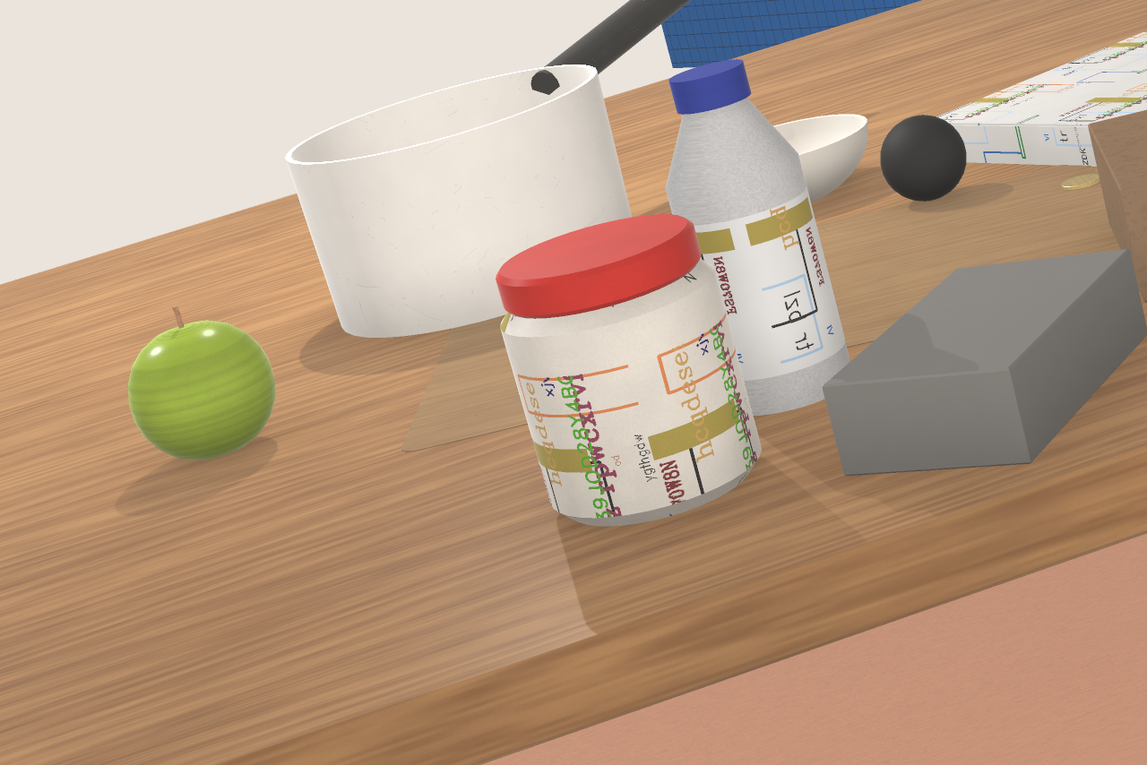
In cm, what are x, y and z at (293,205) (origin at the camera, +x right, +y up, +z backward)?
(-19.4, 12.2, -176.5)

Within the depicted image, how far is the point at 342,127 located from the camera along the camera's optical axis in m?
1.401

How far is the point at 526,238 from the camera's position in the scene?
128.2cm

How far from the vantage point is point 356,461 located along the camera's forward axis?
1.104 m

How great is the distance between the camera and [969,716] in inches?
95.81

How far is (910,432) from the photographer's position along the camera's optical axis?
35.15 inches

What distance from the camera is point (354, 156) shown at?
140.6cm

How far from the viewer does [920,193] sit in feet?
4.142

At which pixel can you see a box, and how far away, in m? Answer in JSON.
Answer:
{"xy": [987, 365], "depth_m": 0.875}

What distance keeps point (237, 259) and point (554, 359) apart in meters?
0.754

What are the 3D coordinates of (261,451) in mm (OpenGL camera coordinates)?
(-142, -32, -1162)

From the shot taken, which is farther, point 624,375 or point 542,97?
point 542,97

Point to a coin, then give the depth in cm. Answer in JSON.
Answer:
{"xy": [1081, 182], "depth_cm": 122.1}

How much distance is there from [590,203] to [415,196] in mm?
94

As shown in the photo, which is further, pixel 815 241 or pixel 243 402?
pixel 243 402

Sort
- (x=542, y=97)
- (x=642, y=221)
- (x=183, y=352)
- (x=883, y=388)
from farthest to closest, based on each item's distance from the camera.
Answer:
1. (x=542, y=97)
2. (x=183, y=352)
3. (x=642, y=221)
4. (x=883, y=388)

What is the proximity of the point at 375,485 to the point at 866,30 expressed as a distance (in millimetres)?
868

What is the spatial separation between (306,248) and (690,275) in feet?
2.357

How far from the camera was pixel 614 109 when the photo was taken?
1788 millimetres
